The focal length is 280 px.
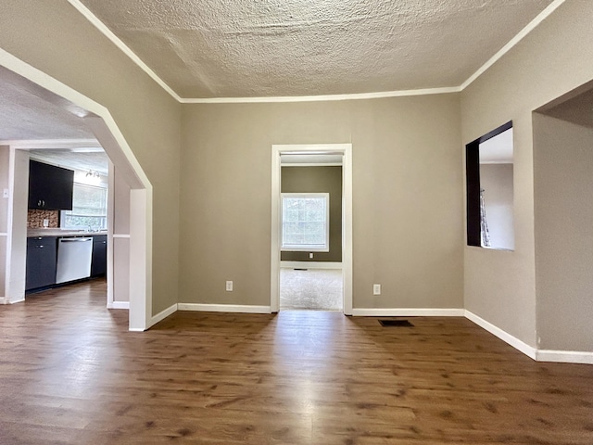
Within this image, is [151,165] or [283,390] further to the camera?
[151,165]

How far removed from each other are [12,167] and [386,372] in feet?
18.3

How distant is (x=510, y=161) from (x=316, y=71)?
5.51 m

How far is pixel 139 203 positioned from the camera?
8.91ft

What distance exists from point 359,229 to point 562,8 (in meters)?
2.30

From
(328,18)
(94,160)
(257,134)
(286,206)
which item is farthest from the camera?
(286,206)

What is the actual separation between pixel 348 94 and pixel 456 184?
1.61 metres

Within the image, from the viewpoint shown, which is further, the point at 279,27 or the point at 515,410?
the point at 279,27

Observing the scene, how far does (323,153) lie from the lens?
11.1ft

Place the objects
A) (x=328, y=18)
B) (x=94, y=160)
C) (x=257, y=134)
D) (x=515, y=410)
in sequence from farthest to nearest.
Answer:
(x=94, y=160)
(x=257, y=134)
(x=328, y=18)
(x=515, y=410)

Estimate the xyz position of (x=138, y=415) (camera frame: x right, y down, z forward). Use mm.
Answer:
(-849, 1038, 1478)

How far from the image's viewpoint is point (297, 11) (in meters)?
1.97

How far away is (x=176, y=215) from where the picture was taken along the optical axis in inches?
131

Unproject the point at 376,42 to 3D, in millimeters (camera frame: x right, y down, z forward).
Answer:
(664, -1494, 2279)

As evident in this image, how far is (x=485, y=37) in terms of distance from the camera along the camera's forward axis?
2.25m

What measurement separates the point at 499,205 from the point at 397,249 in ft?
14.8

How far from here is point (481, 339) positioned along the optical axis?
2.49m

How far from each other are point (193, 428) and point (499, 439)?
1.50 meters

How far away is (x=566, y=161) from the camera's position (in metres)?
2.08

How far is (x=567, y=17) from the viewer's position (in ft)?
5.96

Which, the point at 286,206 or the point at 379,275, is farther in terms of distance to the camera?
the point at 286,206

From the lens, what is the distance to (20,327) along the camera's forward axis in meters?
2.83

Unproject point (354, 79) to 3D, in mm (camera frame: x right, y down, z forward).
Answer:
(604, -1492, 2867)
